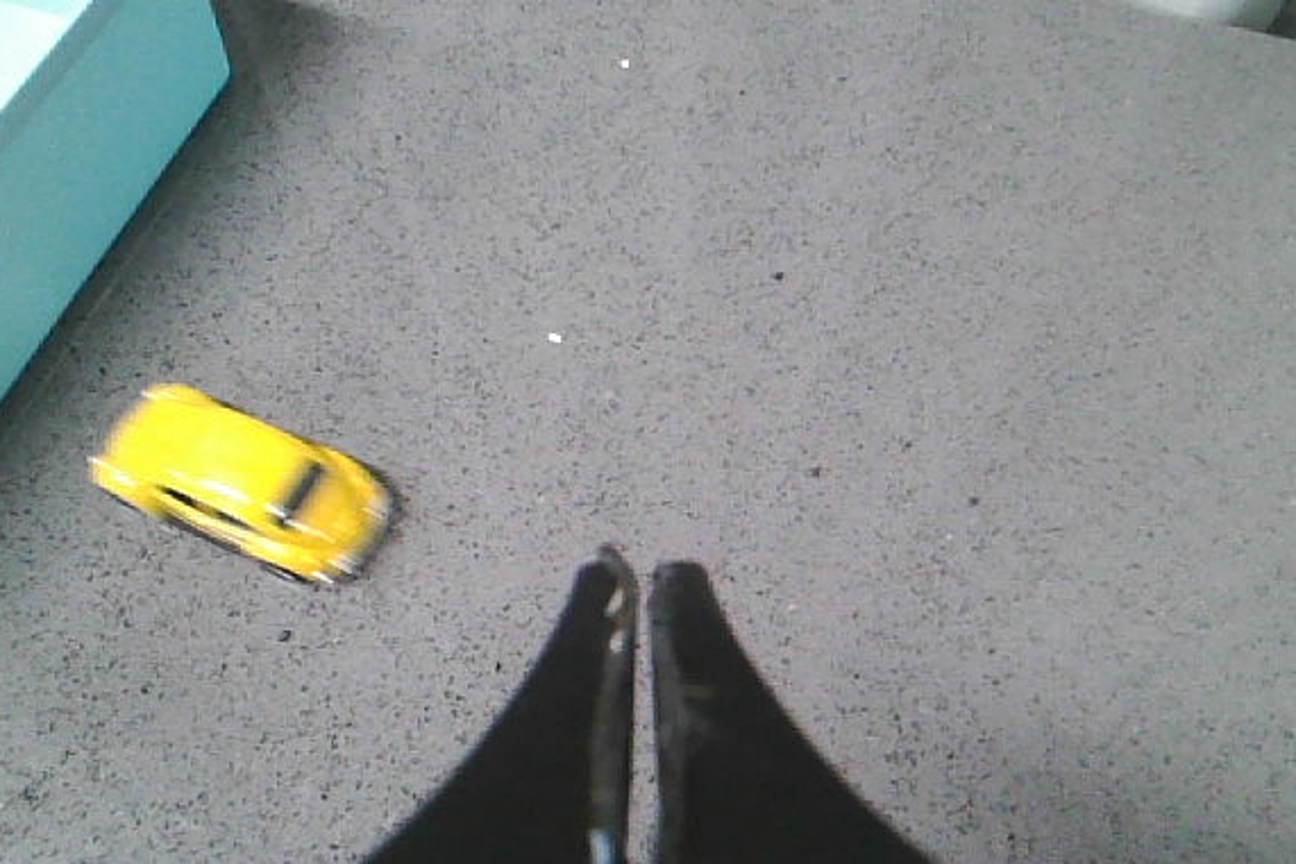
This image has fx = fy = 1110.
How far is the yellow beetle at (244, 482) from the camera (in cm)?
40.0
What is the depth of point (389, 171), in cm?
50.3
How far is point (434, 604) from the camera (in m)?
0.404
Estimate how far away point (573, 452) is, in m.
0.433
